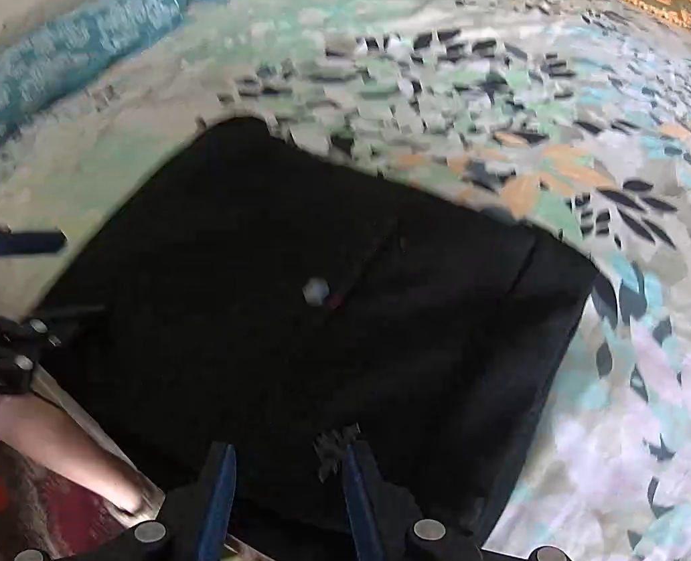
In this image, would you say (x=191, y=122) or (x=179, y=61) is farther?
(x=179, y=61)

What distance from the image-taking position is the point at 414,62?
0.45 metres

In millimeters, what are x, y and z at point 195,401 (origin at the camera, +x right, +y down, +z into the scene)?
(-67, 53, 170)

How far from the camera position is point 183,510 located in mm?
74

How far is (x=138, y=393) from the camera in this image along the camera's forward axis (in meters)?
0.17

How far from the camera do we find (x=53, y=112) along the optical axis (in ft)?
1.94

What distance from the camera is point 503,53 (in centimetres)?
43.7

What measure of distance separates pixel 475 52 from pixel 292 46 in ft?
0.83

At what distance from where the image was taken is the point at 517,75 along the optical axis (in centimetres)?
40.3

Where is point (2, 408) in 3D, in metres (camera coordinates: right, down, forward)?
(-0.391, 0.132, 0.333)

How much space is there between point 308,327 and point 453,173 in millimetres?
190

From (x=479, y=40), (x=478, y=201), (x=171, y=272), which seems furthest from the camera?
(x=479, y=40)

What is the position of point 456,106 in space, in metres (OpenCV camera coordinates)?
(0.114, -0.174, 0.375)

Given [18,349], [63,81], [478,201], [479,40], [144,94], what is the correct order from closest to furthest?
[18,349]
[478,201]
[479,40]
[144,94]
[63,81]

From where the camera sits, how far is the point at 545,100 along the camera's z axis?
1.210ft

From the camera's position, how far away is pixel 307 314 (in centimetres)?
18.9

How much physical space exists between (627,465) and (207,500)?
19.8 cm

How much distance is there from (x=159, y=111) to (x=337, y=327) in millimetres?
446

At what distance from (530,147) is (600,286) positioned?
0.15 m

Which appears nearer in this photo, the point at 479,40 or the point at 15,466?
the point at 479,40

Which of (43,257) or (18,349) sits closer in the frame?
(18,349)

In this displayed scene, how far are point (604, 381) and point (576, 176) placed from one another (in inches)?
7.20

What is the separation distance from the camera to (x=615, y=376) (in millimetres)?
190
